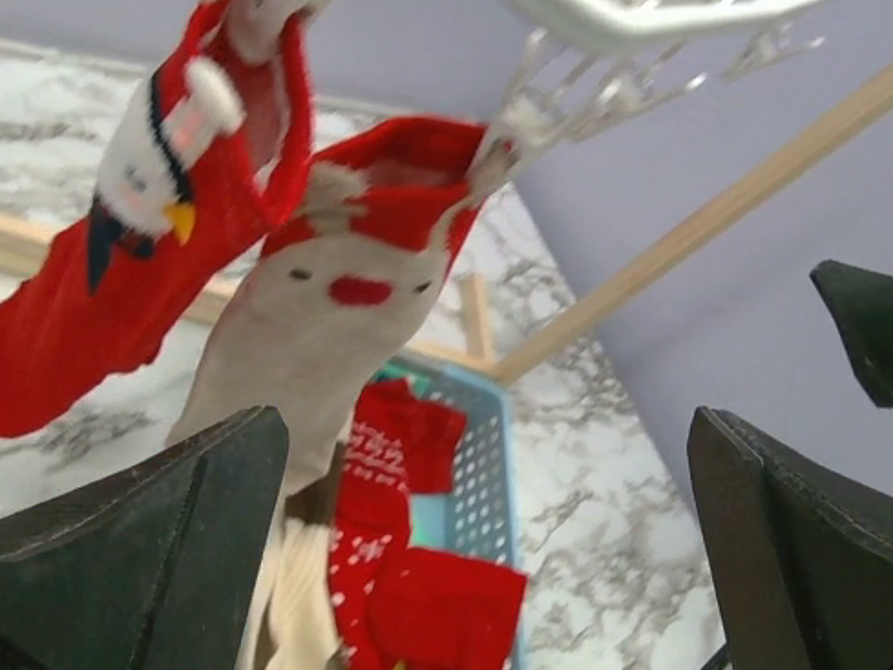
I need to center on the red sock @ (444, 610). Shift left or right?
left

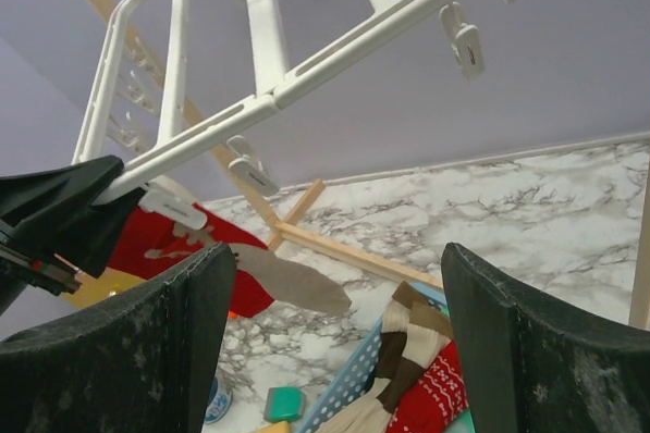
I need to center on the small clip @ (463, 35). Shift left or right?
right

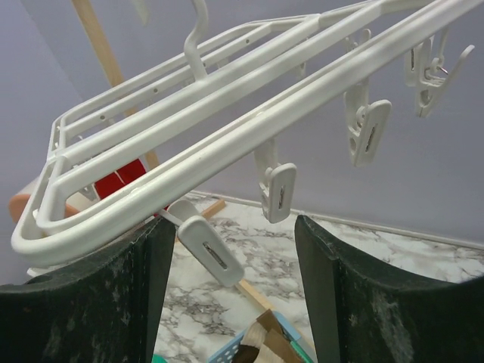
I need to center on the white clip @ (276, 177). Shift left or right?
right

